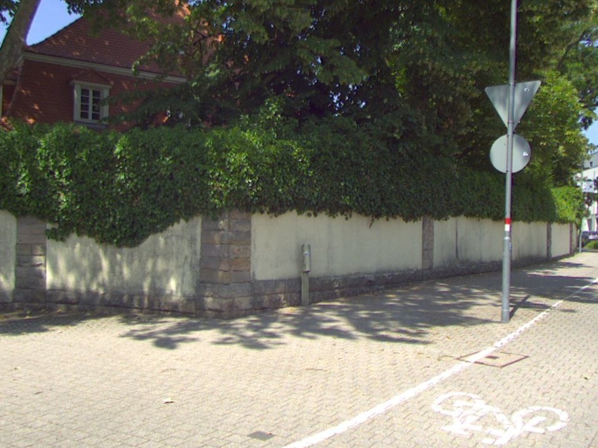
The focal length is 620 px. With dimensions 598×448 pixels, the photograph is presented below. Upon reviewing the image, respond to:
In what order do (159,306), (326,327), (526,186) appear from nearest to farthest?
(326,327)
(159,306)
(526,186)

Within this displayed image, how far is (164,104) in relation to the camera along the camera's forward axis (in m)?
14.3

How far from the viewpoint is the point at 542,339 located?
28.0 ft

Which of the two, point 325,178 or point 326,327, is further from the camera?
point 325,178

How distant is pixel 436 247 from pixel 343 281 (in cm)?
398

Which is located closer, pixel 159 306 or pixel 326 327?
pixel 326 327

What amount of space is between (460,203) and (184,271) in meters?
8.25

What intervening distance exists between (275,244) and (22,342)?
4.60 m

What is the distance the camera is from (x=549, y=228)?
24.4 metres

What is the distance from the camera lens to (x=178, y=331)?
8.69 m

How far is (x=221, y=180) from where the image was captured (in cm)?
991

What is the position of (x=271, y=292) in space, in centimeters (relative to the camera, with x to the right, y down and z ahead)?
(-49, 116, 1081)

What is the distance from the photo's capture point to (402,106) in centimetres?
1354

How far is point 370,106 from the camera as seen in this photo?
14311mm

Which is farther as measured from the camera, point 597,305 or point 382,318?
point 597,305

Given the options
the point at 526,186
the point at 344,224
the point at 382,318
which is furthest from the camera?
the point at 526,186

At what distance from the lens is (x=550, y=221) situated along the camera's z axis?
968 inches

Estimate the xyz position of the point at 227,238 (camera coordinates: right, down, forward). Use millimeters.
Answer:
(-1167, 226, 10000)

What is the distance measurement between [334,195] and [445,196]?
4.49m

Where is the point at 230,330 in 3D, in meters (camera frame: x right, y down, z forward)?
(-1.01, 1.48, 8.86)

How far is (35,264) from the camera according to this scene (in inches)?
446

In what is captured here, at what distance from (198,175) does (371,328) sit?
3598 mm

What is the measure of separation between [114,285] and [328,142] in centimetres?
472
